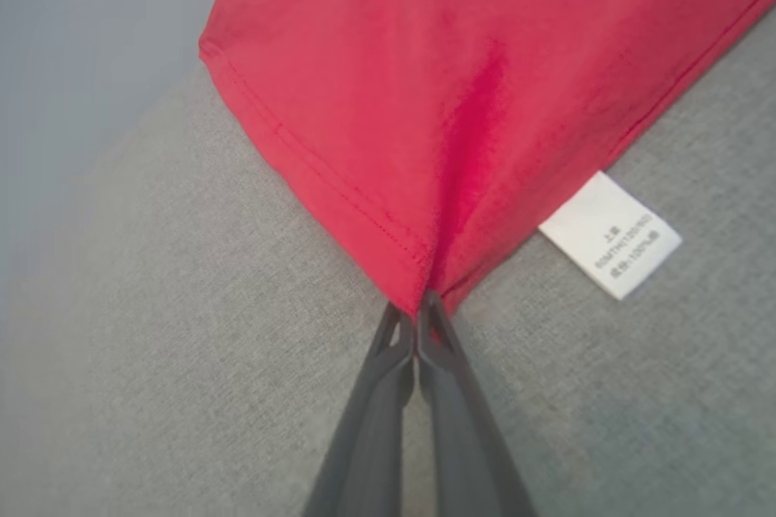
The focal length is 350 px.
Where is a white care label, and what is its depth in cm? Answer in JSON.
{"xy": [606, 230], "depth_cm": 10.3}
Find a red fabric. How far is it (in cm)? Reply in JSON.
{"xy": [465, 159], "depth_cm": 11.6}
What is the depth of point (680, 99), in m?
0.111
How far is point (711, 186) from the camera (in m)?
0.100
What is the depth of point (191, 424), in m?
0.129
